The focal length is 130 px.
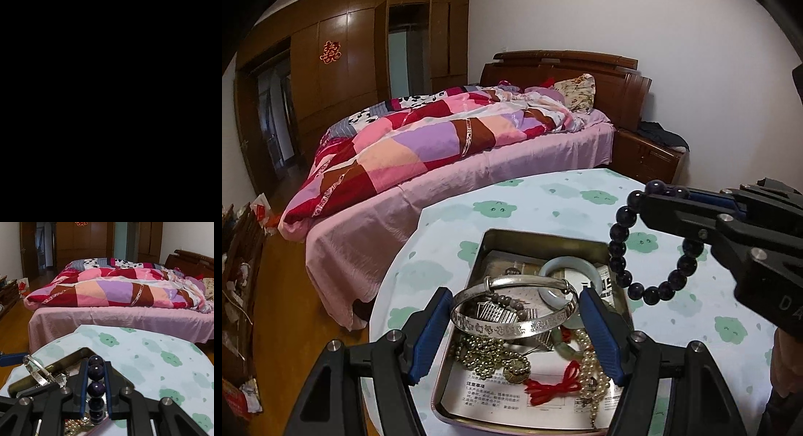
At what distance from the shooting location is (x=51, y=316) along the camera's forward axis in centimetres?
80.9

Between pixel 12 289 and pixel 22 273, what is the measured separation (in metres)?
1.283

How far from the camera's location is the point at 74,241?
256.7 centimetres

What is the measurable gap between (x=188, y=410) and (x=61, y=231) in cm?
348.5

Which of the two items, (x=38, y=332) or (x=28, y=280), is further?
(x=28, y=280)

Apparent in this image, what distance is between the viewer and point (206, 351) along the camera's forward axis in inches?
47.66

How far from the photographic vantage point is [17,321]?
1.465 m

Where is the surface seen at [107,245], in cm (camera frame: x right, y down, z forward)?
(5.7, -196.9, 272.4)

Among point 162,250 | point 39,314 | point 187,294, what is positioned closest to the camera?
point 39,314

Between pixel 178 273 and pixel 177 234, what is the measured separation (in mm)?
1355

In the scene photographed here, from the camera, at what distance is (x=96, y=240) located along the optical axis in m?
2.636

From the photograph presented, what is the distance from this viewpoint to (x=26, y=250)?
248.5cm

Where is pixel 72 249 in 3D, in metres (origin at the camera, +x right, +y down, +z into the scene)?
(-0.760, -1.904, 2.679)

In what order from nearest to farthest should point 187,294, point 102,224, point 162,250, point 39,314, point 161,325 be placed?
1. point 39,314
2. point 161,325
3. point 187,294
4. point 102,224
5. point 162,250

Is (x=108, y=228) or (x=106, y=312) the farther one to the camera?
(x=108, y=228)

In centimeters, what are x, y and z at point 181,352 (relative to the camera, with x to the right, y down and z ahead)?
(22.8, 7.0, 35.3)

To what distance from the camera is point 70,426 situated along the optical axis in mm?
168

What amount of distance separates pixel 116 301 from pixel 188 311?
0.674 metres

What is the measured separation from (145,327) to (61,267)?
9.321 feet

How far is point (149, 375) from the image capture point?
297 millimetres

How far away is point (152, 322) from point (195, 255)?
1.825 meters

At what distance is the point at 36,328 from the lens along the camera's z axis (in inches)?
32.50

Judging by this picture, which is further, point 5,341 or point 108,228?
point 108,228
